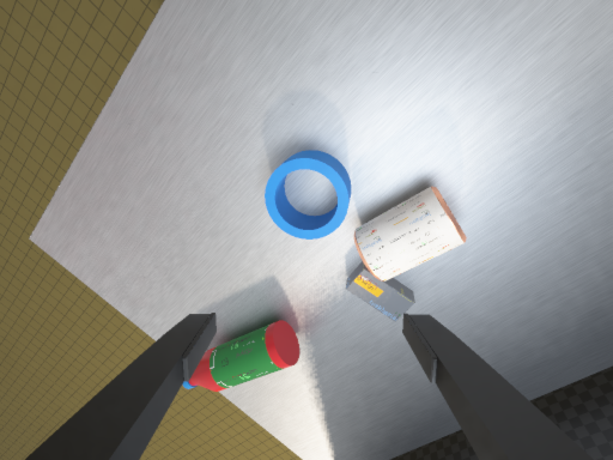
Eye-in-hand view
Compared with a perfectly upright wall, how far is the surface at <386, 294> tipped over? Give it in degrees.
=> 89
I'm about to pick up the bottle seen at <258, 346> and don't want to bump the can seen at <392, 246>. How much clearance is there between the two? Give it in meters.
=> 0.182
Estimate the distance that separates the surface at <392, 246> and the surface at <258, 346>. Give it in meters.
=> 0.257
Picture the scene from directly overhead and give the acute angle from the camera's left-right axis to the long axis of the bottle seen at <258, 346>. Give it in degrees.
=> 33
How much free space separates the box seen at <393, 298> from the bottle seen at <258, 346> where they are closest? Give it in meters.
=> 0.126
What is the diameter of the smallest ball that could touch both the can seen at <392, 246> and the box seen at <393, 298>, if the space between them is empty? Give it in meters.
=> 0.011
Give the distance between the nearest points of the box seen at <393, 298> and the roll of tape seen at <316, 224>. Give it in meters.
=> 0.071
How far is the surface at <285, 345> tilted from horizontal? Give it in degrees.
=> 90
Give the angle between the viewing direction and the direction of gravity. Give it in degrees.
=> 26
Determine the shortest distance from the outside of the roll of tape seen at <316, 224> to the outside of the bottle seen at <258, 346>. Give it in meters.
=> 0.160
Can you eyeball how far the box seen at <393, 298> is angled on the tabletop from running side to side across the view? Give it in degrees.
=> 33
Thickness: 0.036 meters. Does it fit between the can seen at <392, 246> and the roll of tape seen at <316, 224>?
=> Nope
